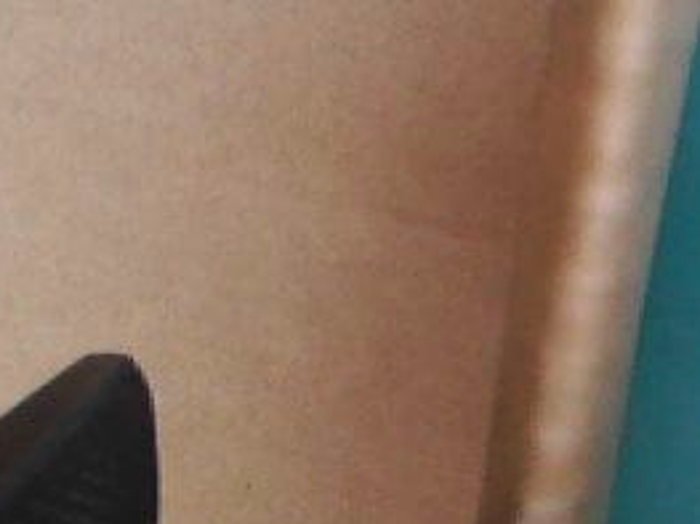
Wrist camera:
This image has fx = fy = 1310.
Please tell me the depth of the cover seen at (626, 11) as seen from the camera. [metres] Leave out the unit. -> 0.167
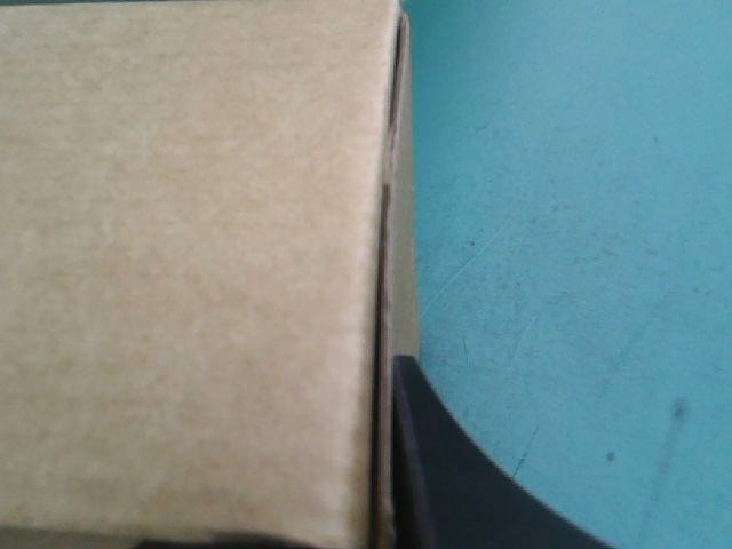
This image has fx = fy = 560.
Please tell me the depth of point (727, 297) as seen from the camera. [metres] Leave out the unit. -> 0.272
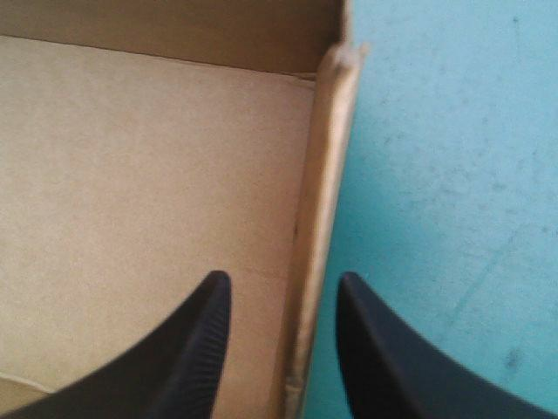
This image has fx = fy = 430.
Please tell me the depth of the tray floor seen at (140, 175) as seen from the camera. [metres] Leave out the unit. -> 0.212
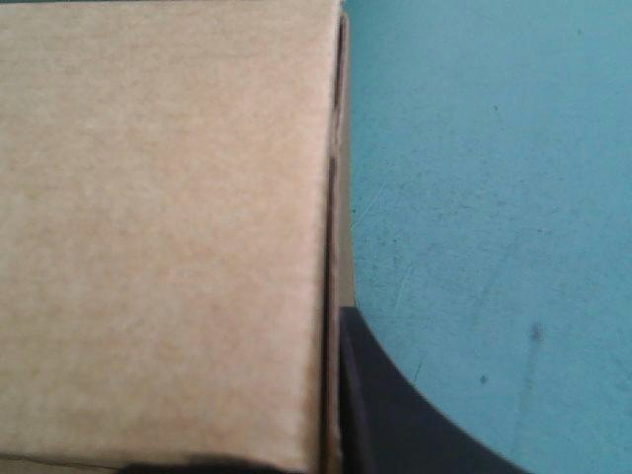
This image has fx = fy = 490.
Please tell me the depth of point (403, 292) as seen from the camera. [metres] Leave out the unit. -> 0.274
